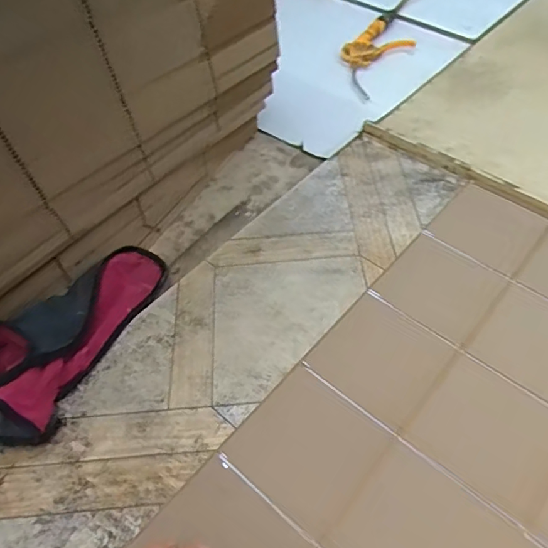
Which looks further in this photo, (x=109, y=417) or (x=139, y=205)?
(x=139, y=205)

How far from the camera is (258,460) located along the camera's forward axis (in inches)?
16.13

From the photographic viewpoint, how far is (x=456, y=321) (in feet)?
1.568

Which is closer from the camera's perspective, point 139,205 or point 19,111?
point 19,111

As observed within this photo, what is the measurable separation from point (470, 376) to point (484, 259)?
14.9cm

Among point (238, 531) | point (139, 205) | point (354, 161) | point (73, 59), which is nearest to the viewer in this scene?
point (238, 531)

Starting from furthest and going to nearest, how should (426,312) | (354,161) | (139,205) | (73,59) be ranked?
(354,161) > (139,205) > (426,312) > (73,59)

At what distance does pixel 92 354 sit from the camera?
0.473m

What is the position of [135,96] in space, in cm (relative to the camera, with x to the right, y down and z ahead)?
(-13.4, -17.2, 47.4)

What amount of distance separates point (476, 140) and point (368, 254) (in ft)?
0.814

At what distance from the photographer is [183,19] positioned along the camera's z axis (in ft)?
1.564

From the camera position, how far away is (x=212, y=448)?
418mm

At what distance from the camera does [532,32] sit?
809 millimetres

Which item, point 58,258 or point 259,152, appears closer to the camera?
point 58,258

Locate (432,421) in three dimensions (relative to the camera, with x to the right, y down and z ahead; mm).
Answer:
(137, 127, 420)

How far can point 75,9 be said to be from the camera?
39.6cm

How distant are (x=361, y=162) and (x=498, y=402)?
34.7cm

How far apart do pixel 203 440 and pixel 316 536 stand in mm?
119

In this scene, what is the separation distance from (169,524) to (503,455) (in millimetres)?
273

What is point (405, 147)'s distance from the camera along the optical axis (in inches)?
25.51

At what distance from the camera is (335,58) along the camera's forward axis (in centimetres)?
85.7

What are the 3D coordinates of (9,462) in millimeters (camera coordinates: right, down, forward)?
(-218, 155, 411)

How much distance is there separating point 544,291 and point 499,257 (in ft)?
0.185
